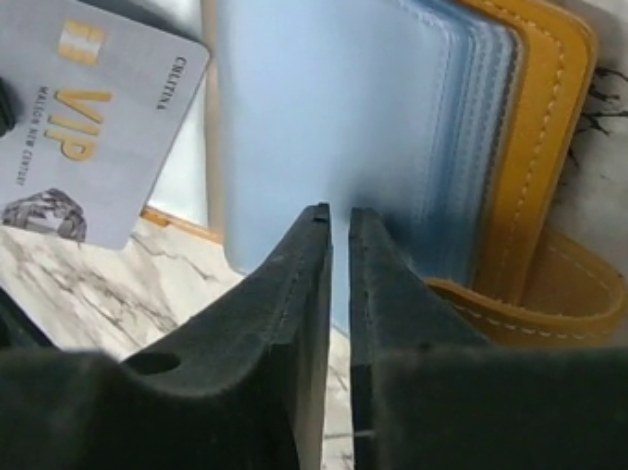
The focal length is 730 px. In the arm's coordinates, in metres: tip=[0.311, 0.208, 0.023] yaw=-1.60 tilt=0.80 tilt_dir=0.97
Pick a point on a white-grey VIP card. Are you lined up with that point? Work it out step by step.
White-grey VIP card: at (99, 82)
Going straight down, the gripper lands at: (347, 220)
Offset right in the picture: about -0.063 m
Offset up in the picture: about 0.020 m
Picture right, in the arm's axes = (cos(yaw), sin(yaw)) = (cos(-1.60), sin(-1.60)) = (-0.029, -1.000)
Picture up, in the arm's axes = (-sin(yaw), cos(yaw)) = (1.000, -0.029)
Move = offset right * picture right + offset up * picture up = -0.063 * (-0.029, -1.000) + 0.020 * (1.000, -0.029) = (0.022, 0.062) m
Target = tip + move = (0.311, 0.208) + (0.022, 0.062) = (0.333, 0.270) m
Length of the move = sqrt(0.022^2 + 0.062^2) = 0.066 m
Lined up (within 0.02 m)? 0.066 >= 0.02, so no
